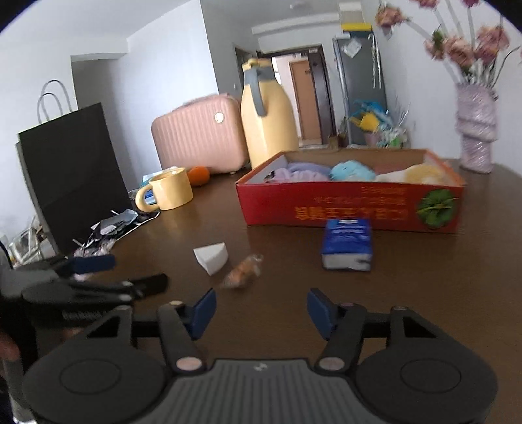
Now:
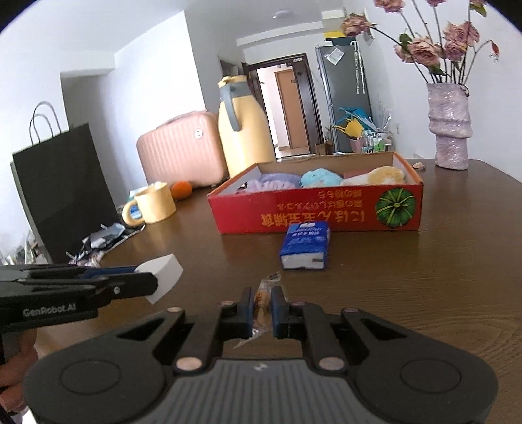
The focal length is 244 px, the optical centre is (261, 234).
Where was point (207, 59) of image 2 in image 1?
[222, 46]
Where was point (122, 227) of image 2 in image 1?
[135, 214]
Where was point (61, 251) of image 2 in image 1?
[68, 238]
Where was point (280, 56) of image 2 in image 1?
[295, 46]
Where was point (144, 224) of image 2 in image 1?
[158, 211]
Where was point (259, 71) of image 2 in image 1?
[274, 60]
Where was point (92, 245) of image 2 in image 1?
[102, 232]
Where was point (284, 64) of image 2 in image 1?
[299, 55]
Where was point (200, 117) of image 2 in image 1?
[221, 100]
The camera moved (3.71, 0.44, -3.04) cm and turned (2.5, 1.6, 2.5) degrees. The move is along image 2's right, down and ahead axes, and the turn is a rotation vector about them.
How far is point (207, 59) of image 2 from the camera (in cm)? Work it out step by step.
In image 1: (222, 46)
Lens distortion: too large to triangulate
Depth by eye ≈ 265.0 cm
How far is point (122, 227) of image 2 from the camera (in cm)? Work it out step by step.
In image 1: (135, 214)
Lens distortion: too large to triangulate
Depth by eye ≈ 52.7 cm
